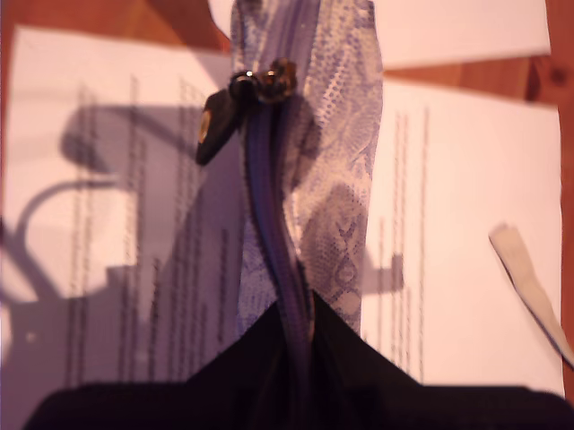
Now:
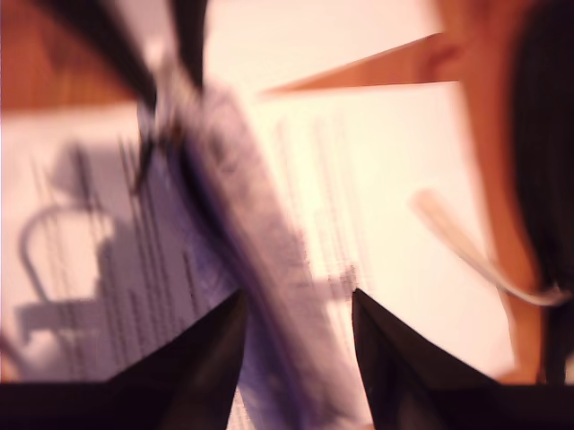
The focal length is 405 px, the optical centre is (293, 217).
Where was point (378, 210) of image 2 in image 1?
[449, 236]
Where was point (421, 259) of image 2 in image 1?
[481, 302]
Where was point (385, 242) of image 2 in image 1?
[447, 273]
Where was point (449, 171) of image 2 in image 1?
[537, 212]
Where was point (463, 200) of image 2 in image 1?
[543, 248]
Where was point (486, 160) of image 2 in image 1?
out of view
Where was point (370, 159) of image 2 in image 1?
[457, 175]
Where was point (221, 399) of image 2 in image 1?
on the gripper
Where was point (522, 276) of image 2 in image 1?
out of view
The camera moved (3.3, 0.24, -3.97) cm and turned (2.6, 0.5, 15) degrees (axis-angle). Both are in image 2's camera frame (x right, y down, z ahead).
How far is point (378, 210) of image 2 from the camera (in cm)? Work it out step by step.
Same point in image 1: (449, 236)
Lens distortion: small
With the camera's turn undone = (449, 236) rotated by (-2.6, -0.5, -15) degrees = (447, 214)
Shift in x = 447 − 378 = 69 px
Pixels from centre = 447 − 293 = 154 px
Depth = (focal length × move right − pixels from centre × move ahead) ÷ shift = (405 × 3.3 − 154 × (-3.97)) ÷ 69 = (1336.5 − (-611.38)) ÷ 69 = 1947.88 ÷ 69 = 28.2 cm
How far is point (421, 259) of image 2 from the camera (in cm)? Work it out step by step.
Same point in image 1: (481, 302)
Lens distortion: small
With the camera's turn undone = (481, 302) rotated by (-2.6, -0.5, -15) degrees = (496, 269)
Shift in x = 496 − 421 = 75 px
Pixels from centre = 496 − 293 = 203 px
Depth = (focal length × move right − pixels from centre × move ahead) ÷ shift = (405 × 3.3 − 203 × (-3.97)) ÷ 75 = (1336.5 − (-805.91)) ÷ 75 = 2142.41 ÷ 75 = 28.6 cm
